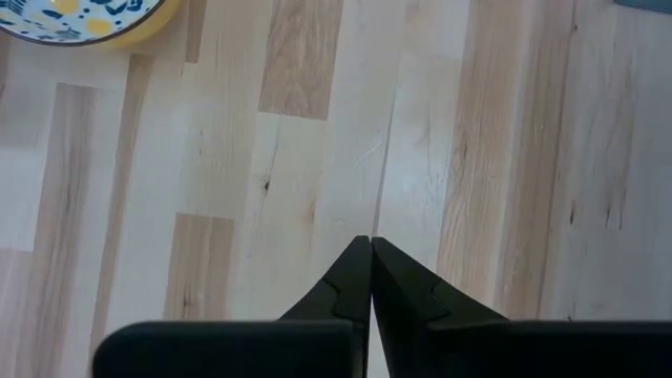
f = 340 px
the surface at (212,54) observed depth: 8.9 inches
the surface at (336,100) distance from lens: 9.1 inches
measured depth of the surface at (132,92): 8.7 inches
